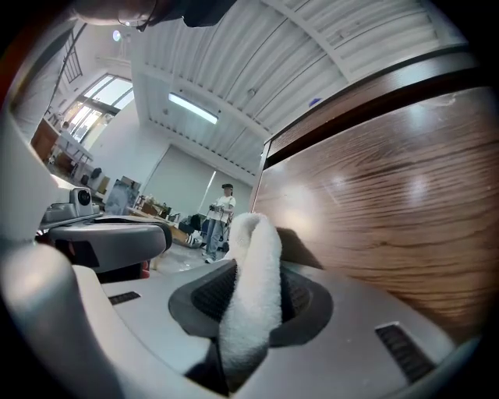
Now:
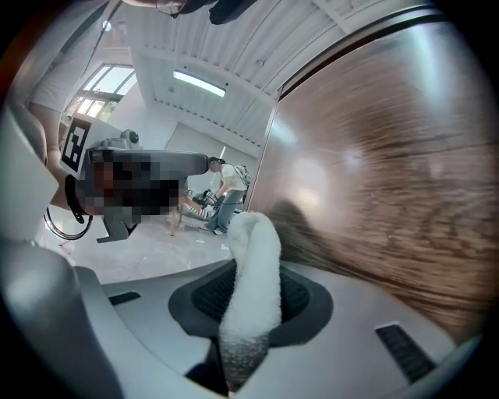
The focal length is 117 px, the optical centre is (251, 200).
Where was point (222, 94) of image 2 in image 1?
[214, 121]
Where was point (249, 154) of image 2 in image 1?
[239, 180]
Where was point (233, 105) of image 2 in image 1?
[225, 132]
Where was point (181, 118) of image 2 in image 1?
[173, 140]
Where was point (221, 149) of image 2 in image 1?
[211, 173]
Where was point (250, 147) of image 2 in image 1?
[240, 173]
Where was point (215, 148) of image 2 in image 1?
[205, 172]
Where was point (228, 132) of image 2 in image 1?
[218, 158]
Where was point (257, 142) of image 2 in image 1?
[247, 168]
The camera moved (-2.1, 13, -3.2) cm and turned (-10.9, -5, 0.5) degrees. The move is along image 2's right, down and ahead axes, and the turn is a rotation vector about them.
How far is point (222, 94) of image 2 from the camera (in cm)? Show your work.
Match in image 1: (214, 121)
Lens distortion: too large to triangulate
Depth ≈ 197.9 cm
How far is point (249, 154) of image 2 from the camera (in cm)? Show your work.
Match in image 1: (239, 180)
Lens distortion: small
With the camera's turn undone = (239, 180) rotated by (10.9, 5, -0.5) degrees = (249, 156)
Disparity in y = 156 - 154 = 2 px, too small to triangulate
Depth ≈ 436.6 cm
